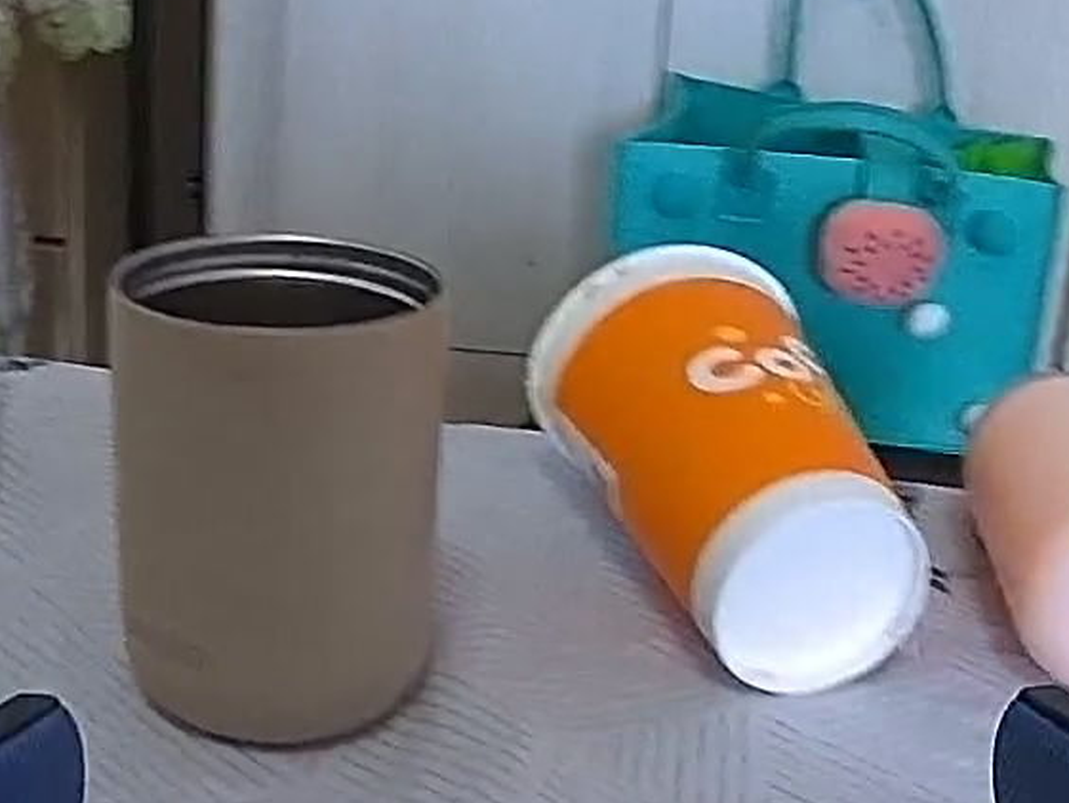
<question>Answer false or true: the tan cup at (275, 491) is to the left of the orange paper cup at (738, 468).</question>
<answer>true</answer>
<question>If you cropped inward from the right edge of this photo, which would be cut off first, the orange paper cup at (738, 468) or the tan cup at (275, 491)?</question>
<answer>the orange paper cup</answer>
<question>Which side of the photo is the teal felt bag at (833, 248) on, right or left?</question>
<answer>right</answer>
